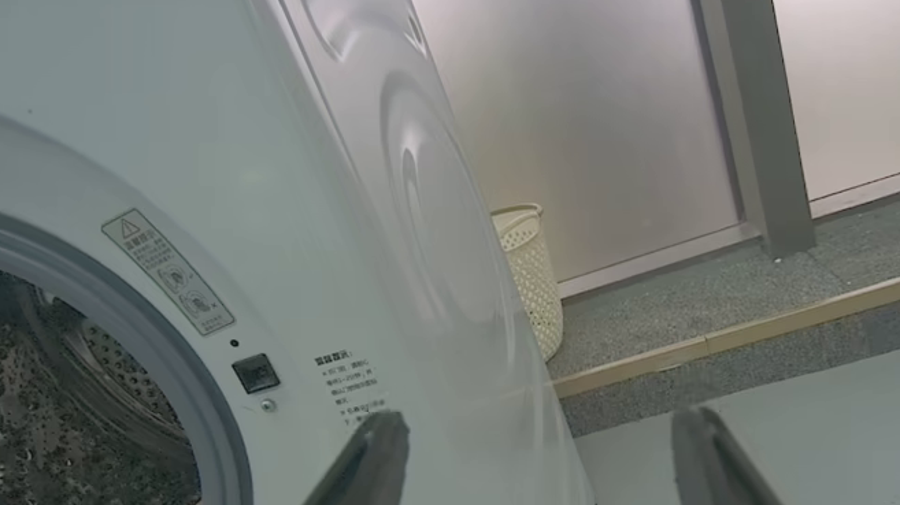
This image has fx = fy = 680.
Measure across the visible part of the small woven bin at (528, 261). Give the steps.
True span: about 27.1 cm
Opposite edges: (514, 206), (552, 355)
Span in the image = sqrt((552 - 514)^2 + (355 - 206)^2) = 154 px
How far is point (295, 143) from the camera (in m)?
0.348
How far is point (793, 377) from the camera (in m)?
1.113
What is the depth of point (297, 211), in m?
0.361
